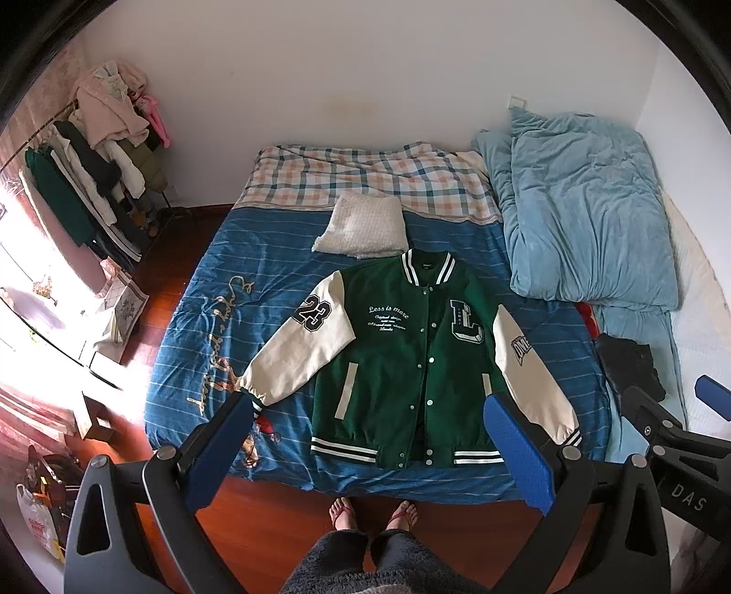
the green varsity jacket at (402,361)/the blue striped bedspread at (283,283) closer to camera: the green varsity jacket
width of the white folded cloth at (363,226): 249 mm
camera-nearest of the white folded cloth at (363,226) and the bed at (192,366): the bed
